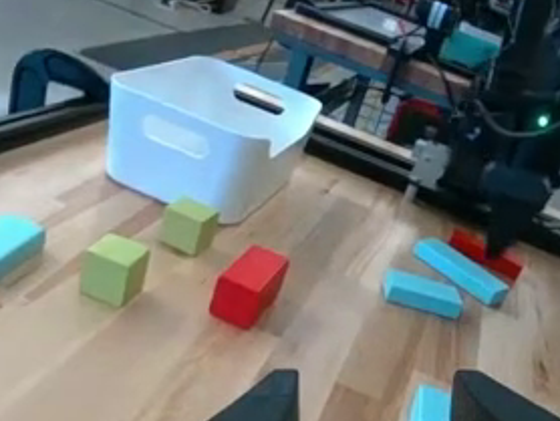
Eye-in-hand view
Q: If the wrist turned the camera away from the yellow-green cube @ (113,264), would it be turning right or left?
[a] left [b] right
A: [b]
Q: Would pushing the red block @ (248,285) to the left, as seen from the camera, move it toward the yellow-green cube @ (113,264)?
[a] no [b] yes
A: [b]
